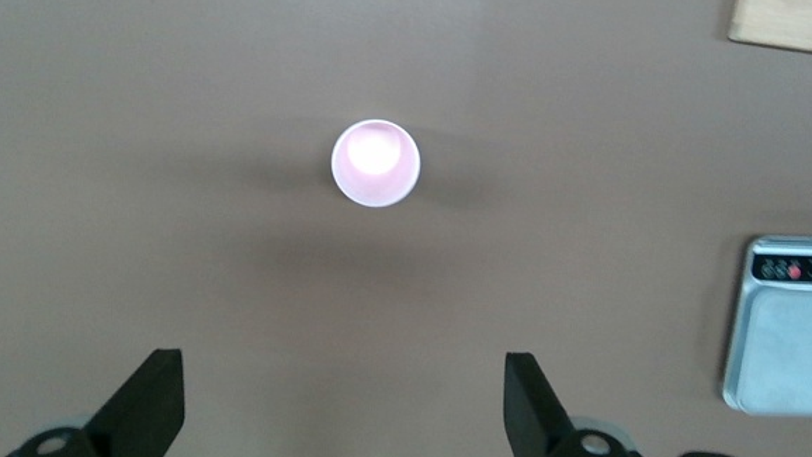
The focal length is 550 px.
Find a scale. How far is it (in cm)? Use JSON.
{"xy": [774, 376], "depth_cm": 59.4}
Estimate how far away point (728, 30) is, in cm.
54.3
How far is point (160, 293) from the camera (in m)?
0.564
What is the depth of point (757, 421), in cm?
63.3
